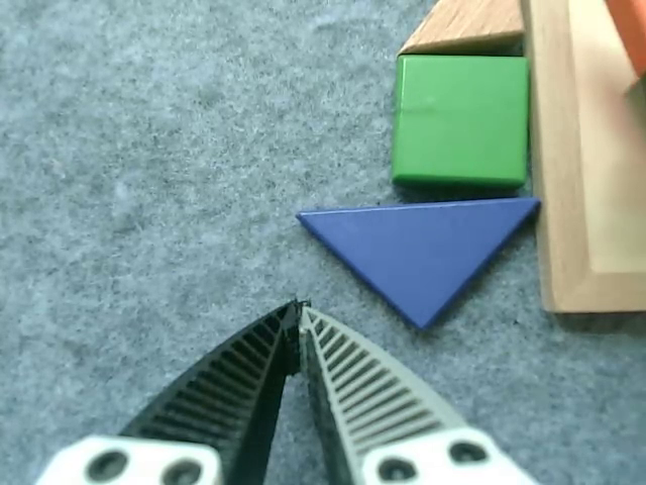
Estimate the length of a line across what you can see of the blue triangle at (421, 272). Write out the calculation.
True size ~ 3.1 cm
Edge pixels: (417, 204), (425, 326)
Apparent size = sqrt((425 - 417)**2 + (326 - 204)**2) = 122 px
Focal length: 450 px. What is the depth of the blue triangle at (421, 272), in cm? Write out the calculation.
Distance from the camera = focal length * true size / apparent size = 450 * 3.1 / 122 = 11.4 cm
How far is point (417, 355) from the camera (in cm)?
12.4
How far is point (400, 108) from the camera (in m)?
0.119
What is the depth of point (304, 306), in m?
0.121
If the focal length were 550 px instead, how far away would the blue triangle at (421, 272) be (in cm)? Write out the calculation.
Distance from the camera = focal length * true size / apparent size = 550 * 3.1 / 122 = 14.0 cm
